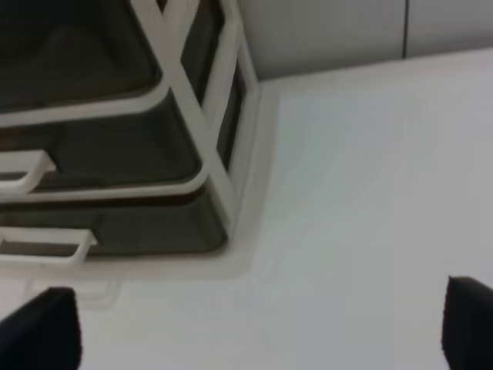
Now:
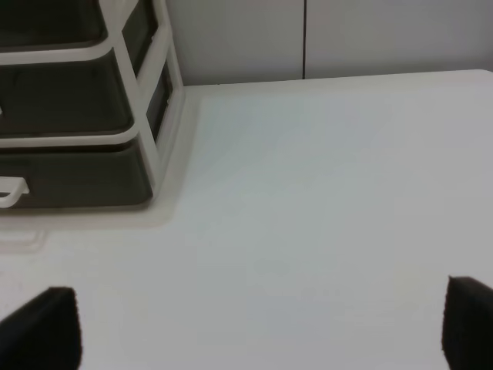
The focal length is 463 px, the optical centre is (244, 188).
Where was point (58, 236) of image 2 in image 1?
[130, 285]
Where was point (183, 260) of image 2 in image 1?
[264, 326]
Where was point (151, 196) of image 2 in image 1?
[226, 239]
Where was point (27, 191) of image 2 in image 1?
[95, 242]
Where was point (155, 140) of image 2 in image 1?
[228, 169]
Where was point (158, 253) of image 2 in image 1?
[235, 313]
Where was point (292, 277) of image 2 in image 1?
[395, 358]
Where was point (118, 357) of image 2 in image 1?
out of view
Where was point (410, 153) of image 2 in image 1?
out of view
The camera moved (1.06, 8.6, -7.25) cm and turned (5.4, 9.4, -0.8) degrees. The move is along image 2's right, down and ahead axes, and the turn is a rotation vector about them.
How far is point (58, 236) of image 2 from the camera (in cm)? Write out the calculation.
Match in image 1: (130, 285)
Lens distortion: small
Corrected for the turn = (130, 285) rotated by (-5.4, -9.4, 0.8) degrees = (39, 336)
Parallax in y = 336 - 236 = 100 px
Pixels from centre = 336 - 188 = 148 px
Depth = (focal length × move down - pixels from centre × move ahead) / parallax = (463 × 8.6 - 148 × (-7.25)) / 100 = (3981.8 - (-1073)) / 100 = 5054.8 / 100 = 50.5 cm
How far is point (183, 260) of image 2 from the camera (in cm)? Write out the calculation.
Match in image 1: (264, 326)
Lens distortion: small
Corrected for the turn = (264, 326) rotated by (-5.4, -9.4, 0.8) degrees = (185, 376)
Parallax in y = 376 - 260 = 116 px
Pixels from centre = 376 - 188 = 188 px
Depth = (focal length × move down - pixels from centre × move ahead) / parallax = (463 × 8.6 - 188 × (-7.25)) / 116 = (3981.8 - (-1363)) / 116 = 5344.8 / 116 = 46.1 cm
